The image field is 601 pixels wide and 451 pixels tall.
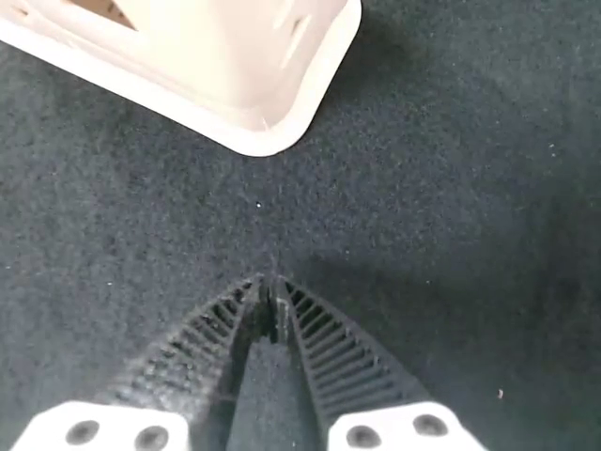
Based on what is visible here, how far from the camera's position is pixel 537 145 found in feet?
0.50

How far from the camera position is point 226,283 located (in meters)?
0.15

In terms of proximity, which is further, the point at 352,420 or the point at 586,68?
the point at 586,68

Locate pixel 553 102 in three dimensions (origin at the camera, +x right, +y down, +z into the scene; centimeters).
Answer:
(8.9, -4.5, 15.4)

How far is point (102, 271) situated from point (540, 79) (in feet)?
0.57

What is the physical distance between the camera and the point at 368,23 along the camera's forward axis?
159 millimetres

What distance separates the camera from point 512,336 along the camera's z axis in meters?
0.14

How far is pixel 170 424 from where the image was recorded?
0.256ft

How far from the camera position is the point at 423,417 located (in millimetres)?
83

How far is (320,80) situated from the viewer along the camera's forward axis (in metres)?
0.16

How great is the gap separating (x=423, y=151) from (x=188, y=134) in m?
0.09

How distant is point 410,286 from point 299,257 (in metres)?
0.04

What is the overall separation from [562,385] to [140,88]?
7.12 inches

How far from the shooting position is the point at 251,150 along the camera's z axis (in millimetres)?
153

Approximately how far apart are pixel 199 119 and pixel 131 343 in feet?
0.27

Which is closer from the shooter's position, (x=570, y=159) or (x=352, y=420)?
(x=352, y=420)

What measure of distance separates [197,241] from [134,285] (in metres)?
0.03

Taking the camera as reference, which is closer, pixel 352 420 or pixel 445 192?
pixel 352 420

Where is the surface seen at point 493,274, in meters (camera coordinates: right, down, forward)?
(0.064, 0.017, 0.148)

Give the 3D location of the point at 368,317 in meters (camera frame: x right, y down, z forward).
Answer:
(0.021, 0.032, 0.148)

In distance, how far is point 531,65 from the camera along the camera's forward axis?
0.16 m
